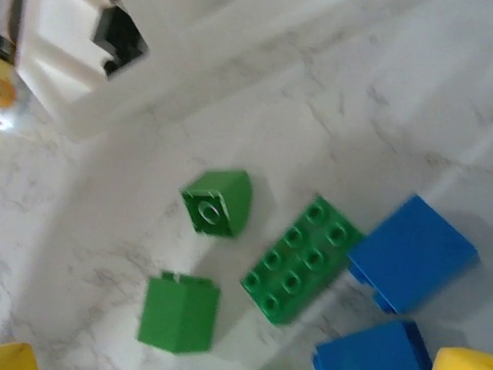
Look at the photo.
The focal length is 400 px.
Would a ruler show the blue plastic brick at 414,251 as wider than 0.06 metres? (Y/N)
N
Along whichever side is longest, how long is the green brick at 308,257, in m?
0.061 metres
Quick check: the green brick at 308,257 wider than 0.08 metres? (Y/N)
N
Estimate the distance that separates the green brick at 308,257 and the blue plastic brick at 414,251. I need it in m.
0.051 metres
